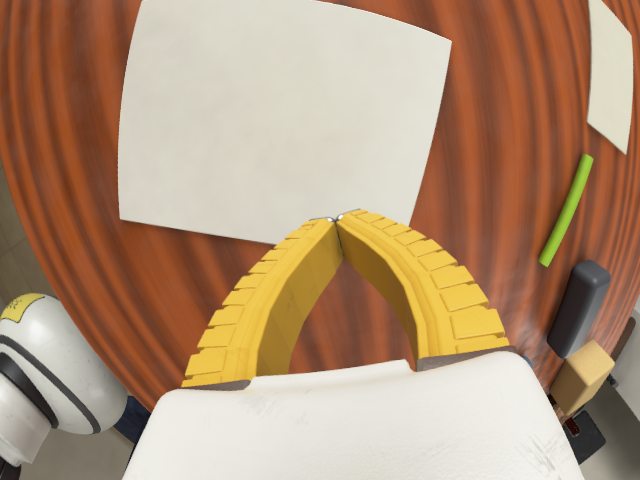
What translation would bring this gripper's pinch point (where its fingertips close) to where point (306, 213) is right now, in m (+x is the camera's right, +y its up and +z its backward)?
(-0.023, 0.019, -0.049)

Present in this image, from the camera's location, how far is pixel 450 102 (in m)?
0.187

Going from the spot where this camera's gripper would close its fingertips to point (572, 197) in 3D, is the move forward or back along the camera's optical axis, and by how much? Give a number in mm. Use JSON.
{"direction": "forward", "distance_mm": 45}

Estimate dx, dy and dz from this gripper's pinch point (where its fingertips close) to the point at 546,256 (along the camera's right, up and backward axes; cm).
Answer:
(24.7, -2.1, -7.1)

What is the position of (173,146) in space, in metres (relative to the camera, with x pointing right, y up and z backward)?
(-0.116, 0.074, -0.188)

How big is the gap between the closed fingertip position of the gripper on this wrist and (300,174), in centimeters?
6.5

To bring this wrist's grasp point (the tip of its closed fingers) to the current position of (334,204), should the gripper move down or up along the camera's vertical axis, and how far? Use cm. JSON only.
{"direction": "up", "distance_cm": 2.6}

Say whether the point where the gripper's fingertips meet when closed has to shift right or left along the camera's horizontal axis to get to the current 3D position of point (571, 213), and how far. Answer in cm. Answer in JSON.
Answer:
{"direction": "right", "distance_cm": 27.0}

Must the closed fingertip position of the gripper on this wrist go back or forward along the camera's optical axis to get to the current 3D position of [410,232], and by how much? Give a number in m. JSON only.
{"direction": "back", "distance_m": 0.053}

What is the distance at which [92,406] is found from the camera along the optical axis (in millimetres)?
298

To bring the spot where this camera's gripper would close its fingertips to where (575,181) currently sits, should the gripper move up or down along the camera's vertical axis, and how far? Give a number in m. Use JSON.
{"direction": "up", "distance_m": 0.064}

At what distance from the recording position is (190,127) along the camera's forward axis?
7.20 inches

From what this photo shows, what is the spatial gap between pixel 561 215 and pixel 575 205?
0.072 feet

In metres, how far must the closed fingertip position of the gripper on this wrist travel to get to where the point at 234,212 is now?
0.095

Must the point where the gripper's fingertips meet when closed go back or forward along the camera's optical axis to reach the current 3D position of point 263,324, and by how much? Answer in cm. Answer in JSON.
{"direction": "back", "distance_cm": 7.9}

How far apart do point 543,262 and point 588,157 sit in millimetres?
135

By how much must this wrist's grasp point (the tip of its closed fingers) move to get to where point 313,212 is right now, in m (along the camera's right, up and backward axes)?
(-0.017, 0.019, -0.049)

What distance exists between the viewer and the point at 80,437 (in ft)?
4.534

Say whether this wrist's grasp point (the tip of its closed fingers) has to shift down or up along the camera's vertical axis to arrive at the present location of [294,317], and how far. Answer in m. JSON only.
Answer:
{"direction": "down", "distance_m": 0.036}
